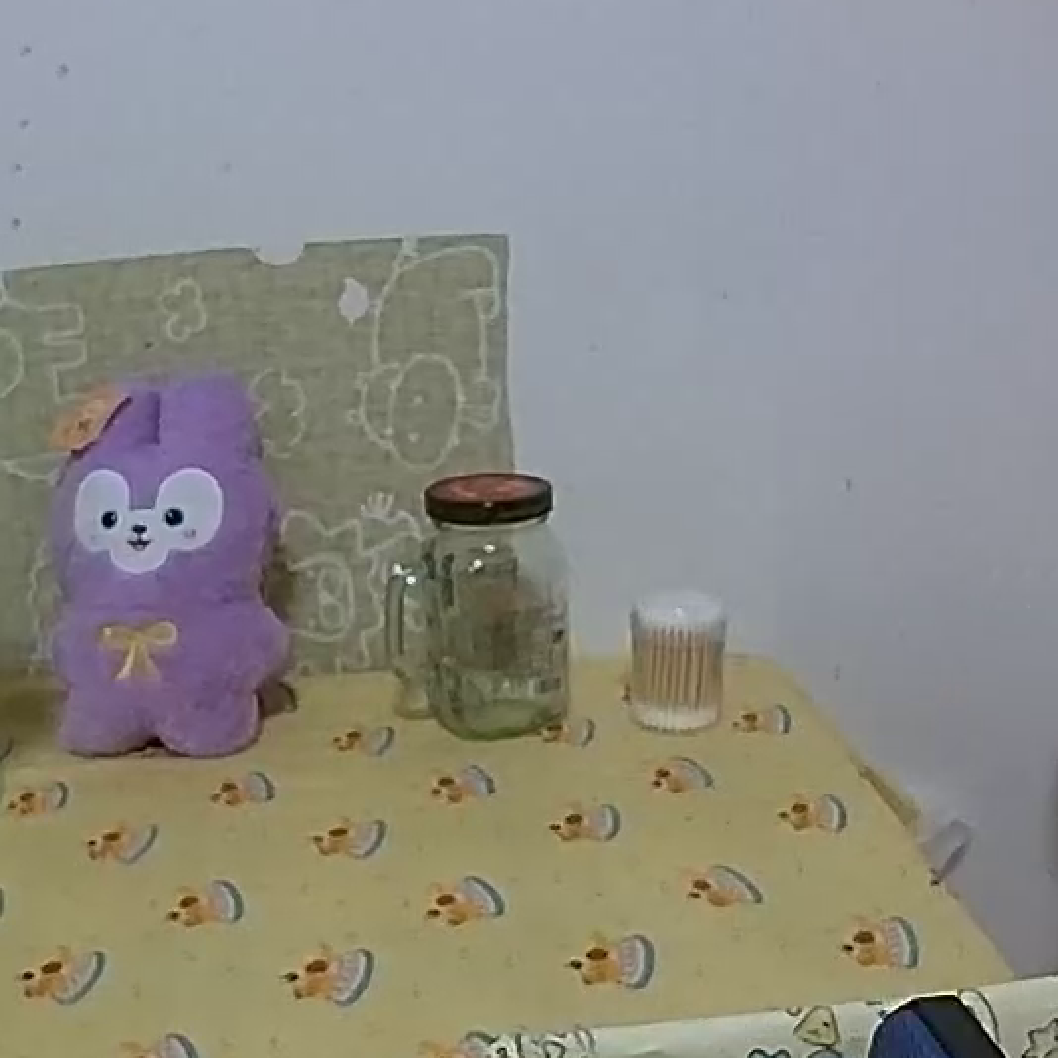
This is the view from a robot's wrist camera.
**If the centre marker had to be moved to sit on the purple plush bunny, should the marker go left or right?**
Left.

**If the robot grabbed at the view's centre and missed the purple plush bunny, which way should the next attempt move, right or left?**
Left.

